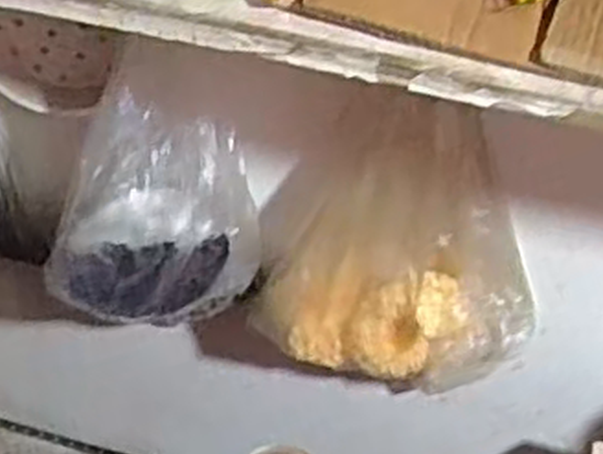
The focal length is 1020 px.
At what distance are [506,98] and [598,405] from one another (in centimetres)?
57.7

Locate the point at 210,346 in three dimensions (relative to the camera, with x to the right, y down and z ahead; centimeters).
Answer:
(-12.0, 15.8, 134.7)

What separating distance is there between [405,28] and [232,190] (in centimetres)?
35.6

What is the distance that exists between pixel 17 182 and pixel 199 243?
24.0cm

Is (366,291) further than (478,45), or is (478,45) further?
(366,291)

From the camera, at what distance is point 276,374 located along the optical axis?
131.7 cm

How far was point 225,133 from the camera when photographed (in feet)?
3.221

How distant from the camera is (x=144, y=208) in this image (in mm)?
1003

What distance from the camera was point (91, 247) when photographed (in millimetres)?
1009

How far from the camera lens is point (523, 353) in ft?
3.754

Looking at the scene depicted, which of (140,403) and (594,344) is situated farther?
(140,403)

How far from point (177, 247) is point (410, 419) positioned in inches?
15.89

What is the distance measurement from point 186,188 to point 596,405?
0.524 m

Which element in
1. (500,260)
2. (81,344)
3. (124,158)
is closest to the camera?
(124,158)

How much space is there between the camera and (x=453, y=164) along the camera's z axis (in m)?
0.995

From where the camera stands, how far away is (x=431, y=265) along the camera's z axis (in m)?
1.080

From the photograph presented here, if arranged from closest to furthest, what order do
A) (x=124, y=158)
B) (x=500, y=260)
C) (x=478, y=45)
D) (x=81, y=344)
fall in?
(x=478, y=45), (x=124, y=158), (x=500, y=260), (x=81, y=344)

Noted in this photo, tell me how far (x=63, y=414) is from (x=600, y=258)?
2.715 ft

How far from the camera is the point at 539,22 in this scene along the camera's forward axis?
0.721 m

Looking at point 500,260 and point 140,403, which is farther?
point 140,403

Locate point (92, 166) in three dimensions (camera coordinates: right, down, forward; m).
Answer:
(-0.201, -0.058, 0.976)

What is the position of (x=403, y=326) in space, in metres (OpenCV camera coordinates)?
(0.108, 0.105, 1.093)

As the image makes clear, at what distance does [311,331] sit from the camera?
108.2 centimetres
